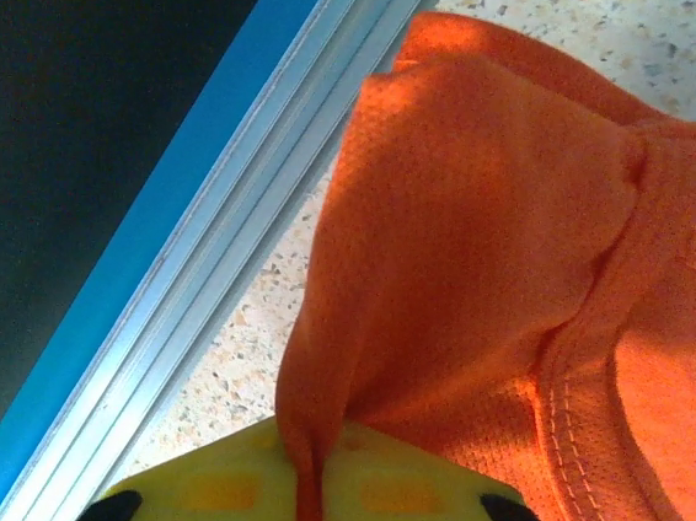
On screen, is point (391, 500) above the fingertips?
No

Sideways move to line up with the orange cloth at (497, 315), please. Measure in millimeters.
Right by 37 mm

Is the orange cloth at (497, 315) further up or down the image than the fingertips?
Up

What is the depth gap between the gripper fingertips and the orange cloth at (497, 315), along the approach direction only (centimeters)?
1.3 cm

